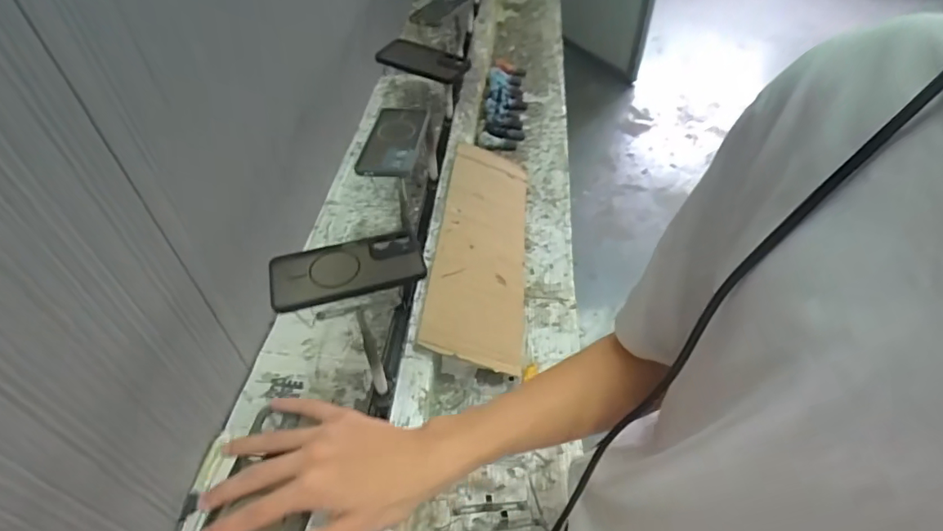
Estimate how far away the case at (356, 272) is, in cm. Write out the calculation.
Endpoints: (269, 287), (421, 252)
Real size ≈ 16.9 cm
Size in pixels = √((421 − 269)² + (287 − 252)²) = 156 px
Focal length ≈ 510 px
Distance from the camera = focal length × real size / size in pixels = 510 × 16.9 / 156 = 55.2 cm
